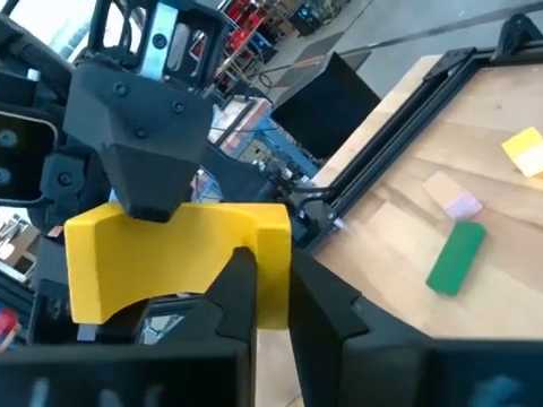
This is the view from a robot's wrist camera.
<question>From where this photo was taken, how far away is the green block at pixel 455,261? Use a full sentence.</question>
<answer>The green block at pixel 455,261 appears at a camera distance of 34.8 cm.</answer>
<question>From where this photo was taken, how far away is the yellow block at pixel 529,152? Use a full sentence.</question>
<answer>The yellow block at pixel 529,152 appears at a camera distance of 34.5 cm.</answer>
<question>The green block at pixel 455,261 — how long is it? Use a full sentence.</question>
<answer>Based on the photo, the length of the green block at pixel 455,261 is estimated at 7.7 cm.</answer>
